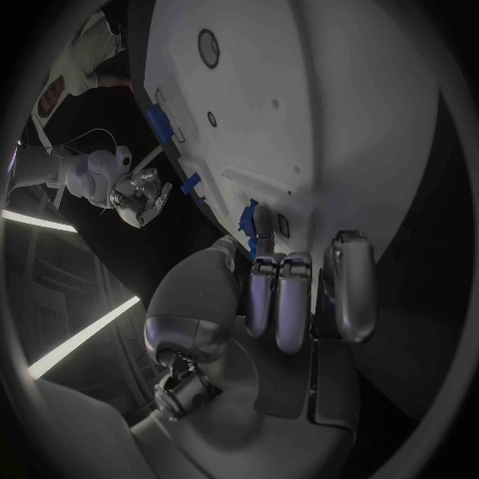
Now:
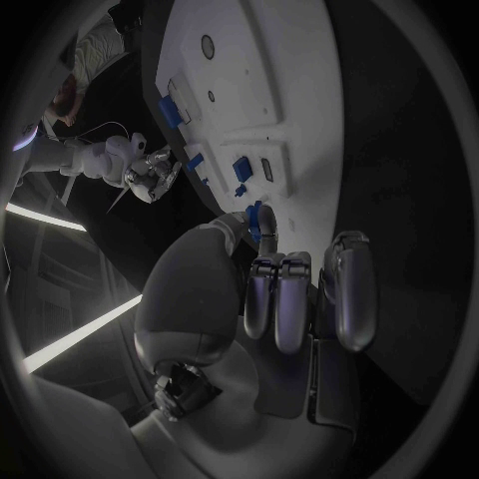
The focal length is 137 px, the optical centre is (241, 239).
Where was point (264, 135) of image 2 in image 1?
[286, 188]
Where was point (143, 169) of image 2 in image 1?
[129, 190]
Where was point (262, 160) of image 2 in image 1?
[279, 215]
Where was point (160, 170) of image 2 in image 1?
[148, 191]
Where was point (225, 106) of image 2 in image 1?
[231, 136]
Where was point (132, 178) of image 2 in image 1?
[117, 200]
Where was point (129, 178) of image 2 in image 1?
[114, 200]
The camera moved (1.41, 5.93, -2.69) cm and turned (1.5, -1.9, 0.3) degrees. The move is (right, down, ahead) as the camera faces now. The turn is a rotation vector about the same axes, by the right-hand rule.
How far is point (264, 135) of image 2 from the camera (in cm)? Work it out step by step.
Same point in image 1: (286, 188)
Lens distortion: too large to triangulate
Depth ≈ 12.9 cm
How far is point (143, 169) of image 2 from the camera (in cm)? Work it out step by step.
Same point in image 1: (129, 190)
Lens distortion: too large to triangulate
Depth ≈ 27.1 cm
